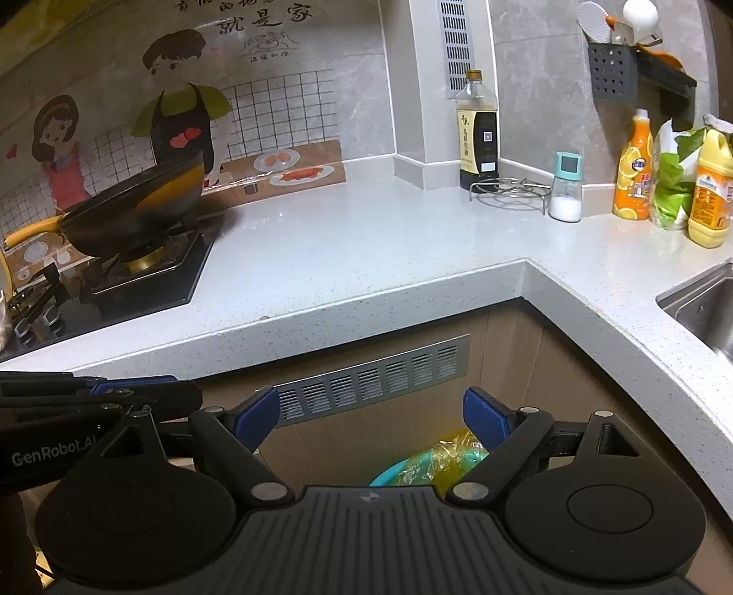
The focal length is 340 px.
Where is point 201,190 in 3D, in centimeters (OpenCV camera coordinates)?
(-31.4, -22.4, 55.9)

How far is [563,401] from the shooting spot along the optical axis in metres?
0.38

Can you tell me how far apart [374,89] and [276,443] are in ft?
2.77

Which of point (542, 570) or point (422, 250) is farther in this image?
point (422, 250)

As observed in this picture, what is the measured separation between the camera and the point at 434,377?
0.50 m

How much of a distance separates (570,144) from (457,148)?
0.27 m

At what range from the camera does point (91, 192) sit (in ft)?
2.23

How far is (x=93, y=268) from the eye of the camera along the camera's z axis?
516mm

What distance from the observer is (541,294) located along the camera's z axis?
1.234 feet

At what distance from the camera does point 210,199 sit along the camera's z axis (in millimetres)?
800

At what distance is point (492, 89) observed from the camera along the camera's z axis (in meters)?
0.64

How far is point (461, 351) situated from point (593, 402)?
208mm

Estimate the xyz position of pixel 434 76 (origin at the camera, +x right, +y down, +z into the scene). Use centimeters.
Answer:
(14.1, -50.5, 60.4)

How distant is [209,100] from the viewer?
671 mm

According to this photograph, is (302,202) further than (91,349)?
Yes

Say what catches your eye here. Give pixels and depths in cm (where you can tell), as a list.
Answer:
- dark soy sauce bottle (479, 128): 59.5 cm
- trash bin (390, 474): 55.6 cm
- wire trivet (509, 190)
- dark utensil holder (612, 69): 33.8 cm
- yellow bottle (710, 192)
- metal vent grille (374, 378): 46.7 cm

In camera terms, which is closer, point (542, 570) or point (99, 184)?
point (542, 570)

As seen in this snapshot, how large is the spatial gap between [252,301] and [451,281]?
0.24 m
